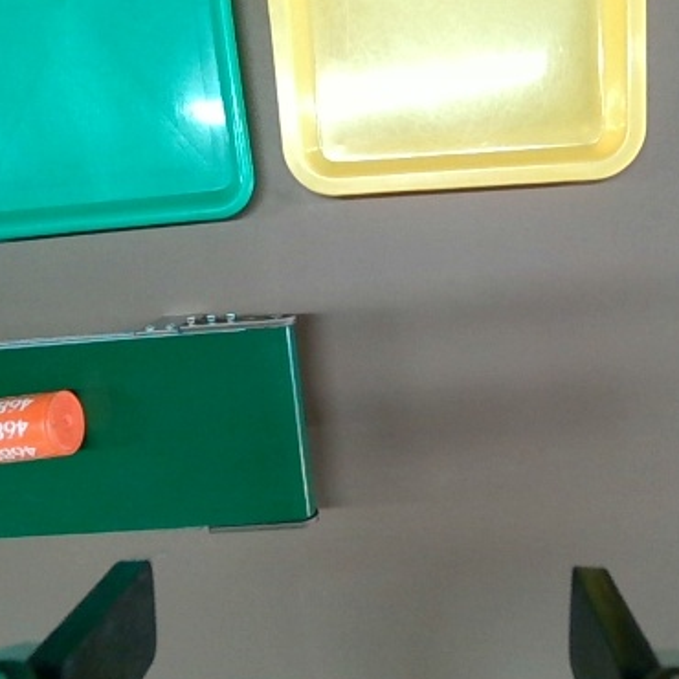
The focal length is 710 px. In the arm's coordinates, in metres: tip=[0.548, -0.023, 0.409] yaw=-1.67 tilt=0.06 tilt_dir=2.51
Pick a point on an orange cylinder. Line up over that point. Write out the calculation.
Orange cylinder: at (37, 424)
Where the gripper would land: (413, 313)
Error right in the picture ≈ -0.262 m
Error up in the picture ≈ -0.063 m
Picture right, in the arm's axes = (cos(yaw), sin(yaw)) = (cos(-1.67), sin(-1.67)) = (-0.099, -0.995)
Picture up, in the arm's axes = (-sin(yaw), cos(yaw)) = (0.995, -0.099)
Move = error right × picture right + error up × picture up = -0.262 × (-0.099, -0.995) + (-0.063) × (0.995, -0.099) = (-0.037, 0.267) m
New position = tip + move = (0.548, -0.023) + (-0.037, 0.267) = (0.511, 0.244) m
Distance to move = √((-0.037)² + 0.267²) = 0.270 m
Lined up before moving (within 0.02 m)? 0.270 ≥ 0.02, so no
